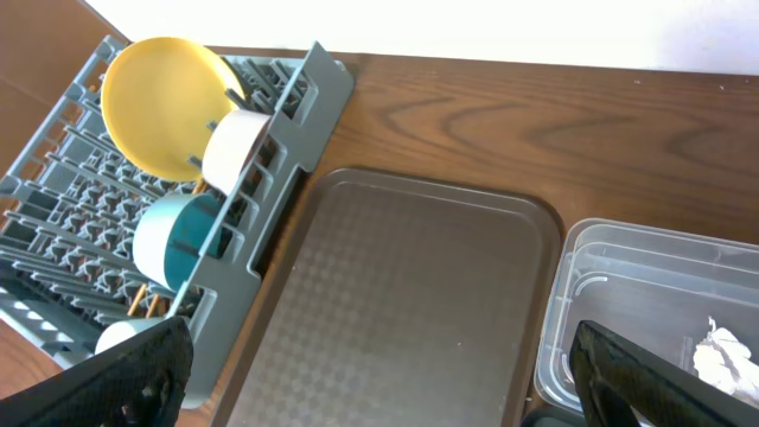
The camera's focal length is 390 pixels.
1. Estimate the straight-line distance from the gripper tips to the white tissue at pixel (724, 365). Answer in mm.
The gap from the gripper tips to the white tissue at pixel (724, 365) is around 335 mm.
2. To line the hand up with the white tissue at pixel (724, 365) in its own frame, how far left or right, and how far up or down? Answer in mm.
Aligning the claw with the white tissue at pixel (724, 365) in the end effector's frame takes 261 mm right and 153 mm down.
